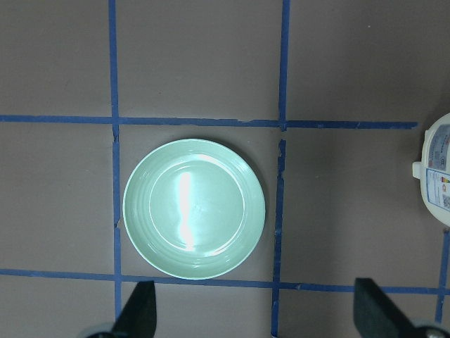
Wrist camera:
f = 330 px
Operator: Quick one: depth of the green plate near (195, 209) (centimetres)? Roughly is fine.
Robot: 49 cm
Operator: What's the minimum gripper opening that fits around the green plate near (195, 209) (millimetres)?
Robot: 210 mm
